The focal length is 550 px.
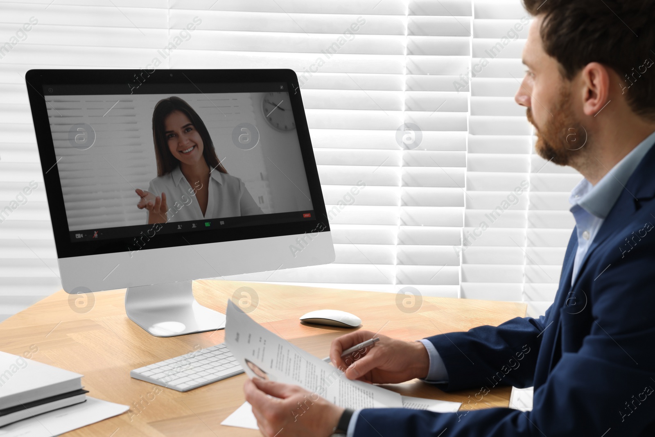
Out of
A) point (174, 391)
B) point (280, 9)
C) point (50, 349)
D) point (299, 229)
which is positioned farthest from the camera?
point (280, 9)

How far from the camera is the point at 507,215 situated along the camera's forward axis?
2.03m

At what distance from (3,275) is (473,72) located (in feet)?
6.05

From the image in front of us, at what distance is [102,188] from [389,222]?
114 cm

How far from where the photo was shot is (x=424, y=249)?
2.07 meters

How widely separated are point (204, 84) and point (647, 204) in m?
0.95

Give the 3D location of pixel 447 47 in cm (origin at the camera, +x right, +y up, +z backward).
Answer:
(43, 62, -200)

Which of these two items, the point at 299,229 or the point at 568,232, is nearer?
the point at 299,229

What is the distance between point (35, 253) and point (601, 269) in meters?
1.90

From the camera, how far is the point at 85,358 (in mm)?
1059

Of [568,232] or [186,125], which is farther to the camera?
[568,232]

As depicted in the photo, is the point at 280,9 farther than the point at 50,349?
Yes

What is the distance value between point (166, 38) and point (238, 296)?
39.9 inches

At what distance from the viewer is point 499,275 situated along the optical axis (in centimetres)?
206

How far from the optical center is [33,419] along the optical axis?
0.80 m

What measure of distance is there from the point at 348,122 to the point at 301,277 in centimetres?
60

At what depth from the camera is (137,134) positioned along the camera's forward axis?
1205 millimetres

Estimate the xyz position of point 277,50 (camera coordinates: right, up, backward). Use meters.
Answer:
(-0.18, 0.60, -1.98)

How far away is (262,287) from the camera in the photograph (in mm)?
1650

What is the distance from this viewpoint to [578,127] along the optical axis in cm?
91

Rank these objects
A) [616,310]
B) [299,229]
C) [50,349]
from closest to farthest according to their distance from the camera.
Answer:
[616,310]
[50,349]
[299,229]

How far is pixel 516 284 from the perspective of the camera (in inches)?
81.5

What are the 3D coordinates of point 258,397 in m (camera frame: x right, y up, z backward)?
(-0.09, -0.24, -0.74)
